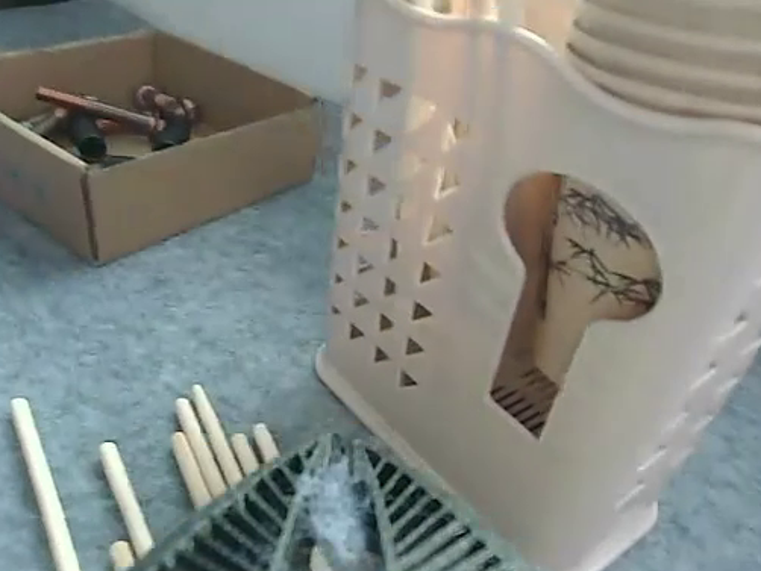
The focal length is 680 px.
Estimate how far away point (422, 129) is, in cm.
19.4
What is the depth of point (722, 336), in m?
0.16
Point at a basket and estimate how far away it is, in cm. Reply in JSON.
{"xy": [491, 264], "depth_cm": 19.1}
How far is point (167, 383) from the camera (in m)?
0.27
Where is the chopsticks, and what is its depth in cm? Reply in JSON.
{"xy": [196, 468], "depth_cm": 23.4}
